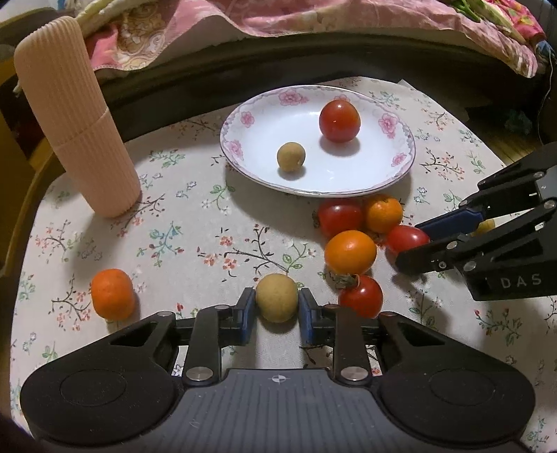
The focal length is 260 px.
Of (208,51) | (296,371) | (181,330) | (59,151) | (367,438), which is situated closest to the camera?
(367,438)

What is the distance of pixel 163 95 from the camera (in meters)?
0.264

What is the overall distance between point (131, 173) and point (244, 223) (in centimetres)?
11.8

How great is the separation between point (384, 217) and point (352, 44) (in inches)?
12.07

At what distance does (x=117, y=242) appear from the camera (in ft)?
0.662

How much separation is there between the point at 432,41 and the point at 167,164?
0.529 m

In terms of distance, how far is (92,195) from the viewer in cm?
18.7

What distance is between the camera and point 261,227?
0.203 m

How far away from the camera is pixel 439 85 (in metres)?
0.436

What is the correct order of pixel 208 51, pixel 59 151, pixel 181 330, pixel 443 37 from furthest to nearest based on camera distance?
pixel 443 37, pixel 208 51, pixel 59 151, pixel 181 330

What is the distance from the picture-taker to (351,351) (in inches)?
2.77

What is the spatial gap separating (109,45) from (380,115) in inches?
12.02

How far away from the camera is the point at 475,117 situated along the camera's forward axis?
2.406 ft

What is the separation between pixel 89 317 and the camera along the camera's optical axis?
0.517ft

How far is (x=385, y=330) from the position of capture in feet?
0.271

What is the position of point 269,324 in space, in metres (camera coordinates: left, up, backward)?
(0.005, -0.061, -0.158)

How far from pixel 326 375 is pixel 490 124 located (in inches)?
49.32

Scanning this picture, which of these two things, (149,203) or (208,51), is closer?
(149,203)

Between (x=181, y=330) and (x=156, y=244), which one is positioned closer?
(x=181, y=330)

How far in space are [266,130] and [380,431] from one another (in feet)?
0.892

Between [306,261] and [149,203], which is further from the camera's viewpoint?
[149,203]

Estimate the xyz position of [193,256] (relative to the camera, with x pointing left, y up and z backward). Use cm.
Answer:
(6.4, -2.2, -19.1)

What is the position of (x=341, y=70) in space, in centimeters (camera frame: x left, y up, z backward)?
(-9.3, 23.0, -33.2)
